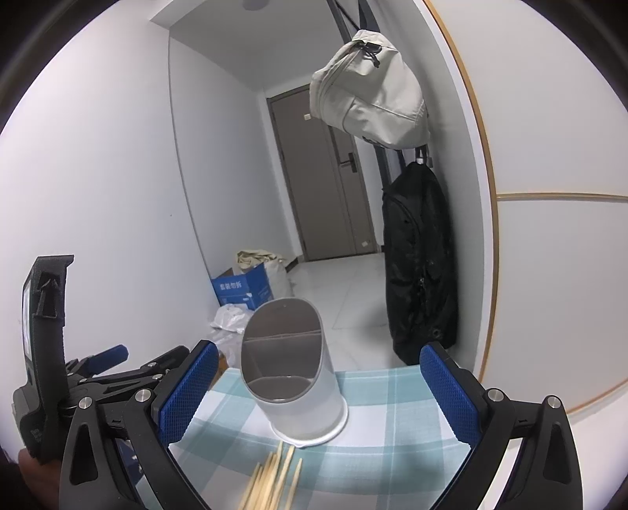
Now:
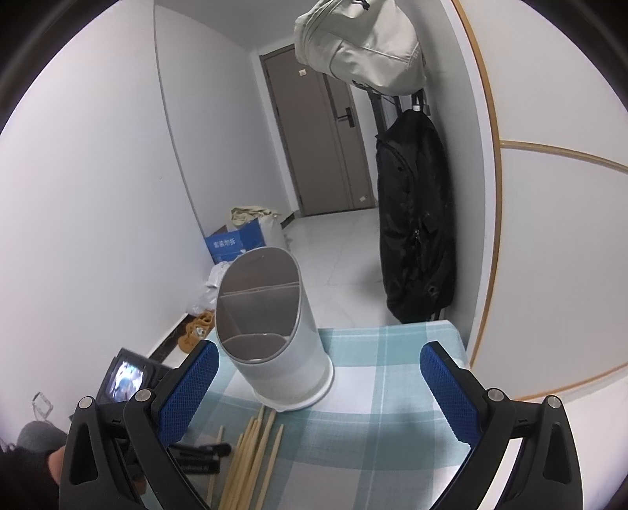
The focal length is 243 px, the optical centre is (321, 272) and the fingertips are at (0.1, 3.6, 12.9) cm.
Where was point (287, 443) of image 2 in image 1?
[306, 475]
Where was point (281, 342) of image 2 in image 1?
[305, 384]
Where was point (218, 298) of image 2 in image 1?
[243, 343]
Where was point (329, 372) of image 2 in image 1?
[344, 411]
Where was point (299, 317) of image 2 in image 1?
[321, 361]
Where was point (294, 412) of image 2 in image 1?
[312, 447]
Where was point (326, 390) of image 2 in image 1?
[342, 427]
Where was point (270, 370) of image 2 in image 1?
[291, 409]
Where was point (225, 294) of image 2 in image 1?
[249, 340]
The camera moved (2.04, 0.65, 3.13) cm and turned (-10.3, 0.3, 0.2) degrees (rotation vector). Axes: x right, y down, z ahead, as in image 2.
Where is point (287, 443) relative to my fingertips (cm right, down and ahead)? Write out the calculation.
In image 1: (306, 475)
Lens distortion: too large to triangulate
Depth ≈ 22.8 cm
Right of the camera ≈ -3.9 cm
Down from the camera ≈ 19.8 cm
Offset = (right, down, depth) - fingertips = (-3.9, 19.8, 22.8) - (0.1, 3.6, 12.9) = (-4.0, 16.2, 9.9) cm
If I closed now, would that point be between the fingertips? no
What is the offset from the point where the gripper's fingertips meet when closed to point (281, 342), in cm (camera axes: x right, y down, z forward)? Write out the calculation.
In image 1: (305, 384)
Lens distortion: small
Corrected for the turn = (305, 384) rotated by (10.3, -0.3, -0.2) degrees = (305, 335)
Parallax in x = 305 - 281 = 24 px
Pixels from centre = 305 - 321 = -16 px
Depth = (focal length * move right - pixels from centre * move ahead) / parallax = (243 * 2.04 - (-16) * 3.13) / 24 = (495.72 - (-50.08)) / 24 = 545.8 / 24 = 22.7 cm
Right of the camera ≈ -3.9 cm
Down from the camera ≈ 6.9 cm
Offset = (right, down, depth) - fingertips = (-3.9, 6.9, 22.7) - (0.1, 3.6, 12.9) = (-4.0, 3.3, 9.8) cm
If I closed now, would that point be between the fingertips? no
